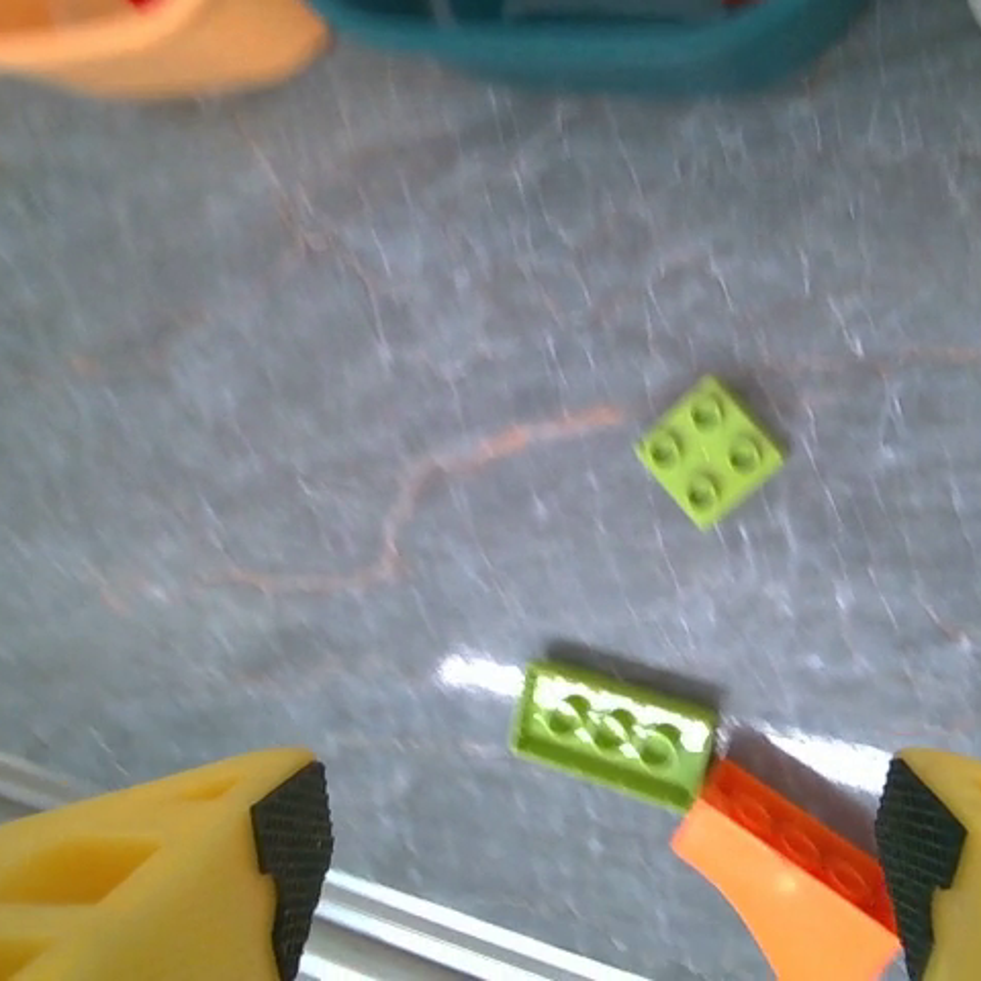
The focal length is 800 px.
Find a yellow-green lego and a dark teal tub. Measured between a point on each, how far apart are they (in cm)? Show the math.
Yellow-green lego: at (706, 450), depth ≈ 22.8 cm
Dark teal tub: at (765, 41), depth ≈ 18.0 cm
Difference in the image plane ≈ 9.1 cm
Depth difference = 22.8 - 18.0 = 4.8 cm
Distance = √(difference in the image plane² + depth difference²) = √(9.1² + 4.8²) = 10.3 cm
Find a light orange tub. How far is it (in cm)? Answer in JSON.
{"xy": [133, 50], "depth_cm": 22.9}
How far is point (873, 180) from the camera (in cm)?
22.4
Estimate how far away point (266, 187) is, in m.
0.292
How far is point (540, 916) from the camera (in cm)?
28.5
